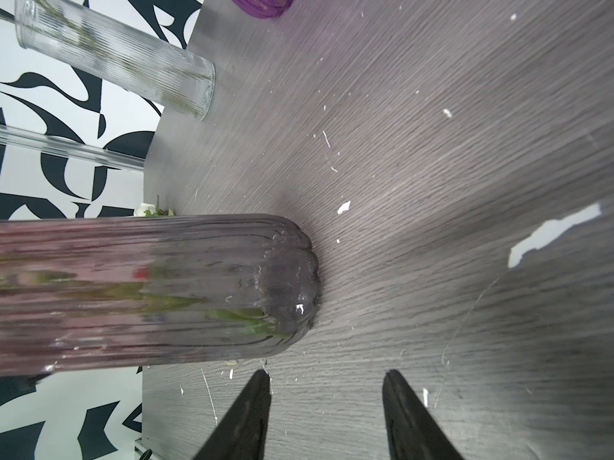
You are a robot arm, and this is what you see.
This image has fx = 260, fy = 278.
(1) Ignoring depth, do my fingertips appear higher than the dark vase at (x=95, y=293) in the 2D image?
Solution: no
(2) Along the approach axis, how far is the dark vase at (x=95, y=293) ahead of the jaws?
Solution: 4.8 centimeters
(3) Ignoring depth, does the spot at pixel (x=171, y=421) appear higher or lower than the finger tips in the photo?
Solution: lower
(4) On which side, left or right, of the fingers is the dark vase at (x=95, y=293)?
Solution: left
